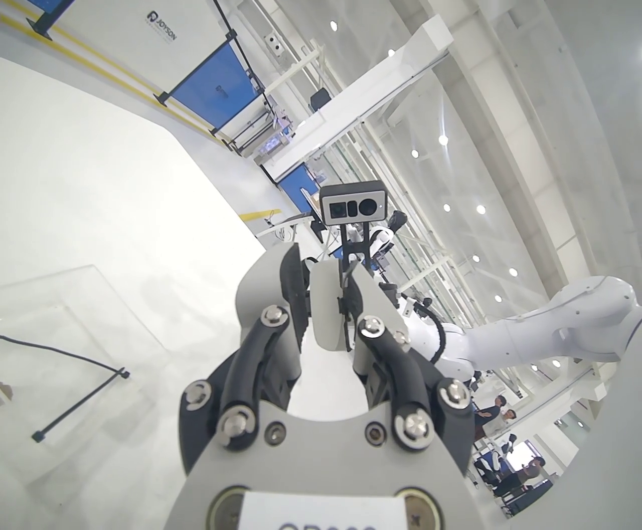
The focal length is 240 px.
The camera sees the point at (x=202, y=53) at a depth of two hundred forty centimetres.
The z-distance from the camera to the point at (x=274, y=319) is nine centimetres.
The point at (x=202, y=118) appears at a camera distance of three hundred thirty-three centimetres.
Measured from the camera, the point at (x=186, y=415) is seven centimetres away.
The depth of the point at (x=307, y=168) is five hundred sixty centimetres.
